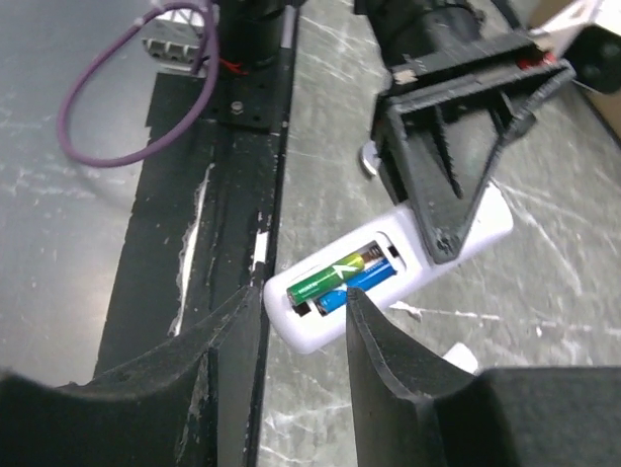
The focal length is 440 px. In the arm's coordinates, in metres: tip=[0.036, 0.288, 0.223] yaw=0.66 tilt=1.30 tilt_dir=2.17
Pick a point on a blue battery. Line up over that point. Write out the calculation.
Blue battery: at (379, 273)
Where the gripper would land: (251, 374)
Offset right in the picture ≈ 0.052 m
Offset up in the picture ≈ 0.034 m
Picture right, in the arm's axes = (cos(yaw), sin(yaw)) = (cos(0.66), sin(0.66)) = (0.790, 0.613)
Picture up, in the arm's axes = (-sin(yaw), cos(yaw)) = (-0.613, 0.790)
Move = offset right · picture right + offset up · picture up = 0.052 · (0.790, 0.613) + 0.034 · (-0.613, 0.790) = (0.020, 0.059) m
Goal = tip + move = (0.036, 0.288) + (0.020, 0.059) = (0.056, 0.347) m
Length of the move = √(0.020² + 0.059²) = 0.062 m
Lined up to begin with (within 0.02 m)? 0.062 ≥ 0.02, so no
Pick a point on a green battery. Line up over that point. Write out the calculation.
Green battery: at (326, 279)
Where the gripper would land: (251, 374)
Offset right in the picture ≈ 0.024 m
Offset up in the picture ≈ 0.029 m
Picture right, in the arm's axes = (cos(yaw), sin(yaw)) = (cos(0.66), sin(0.66)) = (0.790, 0.613)
Picture up, in the arm's axes = (-sin(yaw), cos(yaw)) = (-0.613, 0.790)
Move = offset right · picture right + offset up · picture up = 0.024 · (0.790, 0.613) + 0.029 · (-0.613, 0.790) = (0.001, 0.038) m
Goal = tip + move = (0.036, 0.288) + (0.001, 0.038) = (0.037, 0.326) m
Length of the move = √(0.001² + 0.038²) = 0.038 m
Lined up to begin with (within 0.02 m)? 0.038 ≥ 0.02, so no
